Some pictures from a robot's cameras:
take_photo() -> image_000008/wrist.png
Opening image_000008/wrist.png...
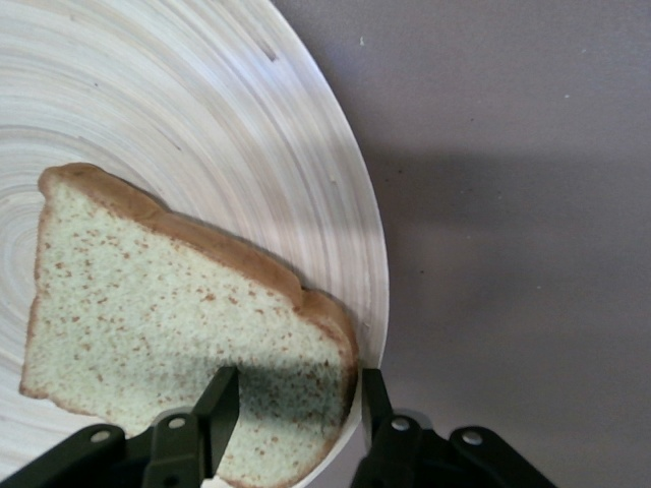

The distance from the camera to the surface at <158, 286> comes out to 15.6 centimetres.
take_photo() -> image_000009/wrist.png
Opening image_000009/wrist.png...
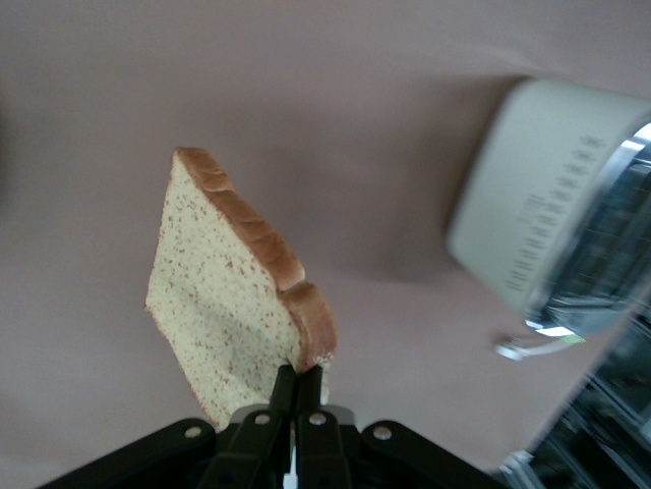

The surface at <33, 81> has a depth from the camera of 32.5 centimetres.
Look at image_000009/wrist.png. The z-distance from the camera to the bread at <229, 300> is 17.1 centimetres.
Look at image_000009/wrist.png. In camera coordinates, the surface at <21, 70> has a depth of 31.9 centimetres.
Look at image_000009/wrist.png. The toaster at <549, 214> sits 38.2 centimetres from the camera.
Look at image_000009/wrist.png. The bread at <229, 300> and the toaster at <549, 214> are 33.9 centimetres apart.
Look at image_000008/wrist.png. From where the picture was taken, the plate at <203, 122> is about 14.4 centimetres away.
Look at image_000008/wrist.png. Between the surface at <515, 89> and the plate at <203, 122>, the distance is 11.9 centimetres.
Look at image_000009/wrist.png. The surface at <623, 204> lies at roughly 37.8 centimetres from the camera.
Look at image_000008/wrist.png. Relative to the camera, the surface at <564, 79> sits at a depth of 15.0 centimetres.
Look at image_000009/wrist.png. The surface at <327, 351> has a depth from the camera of 15.7 centimetres.
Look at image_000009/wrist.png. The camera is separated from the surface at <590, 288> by 41.4 centimetres.
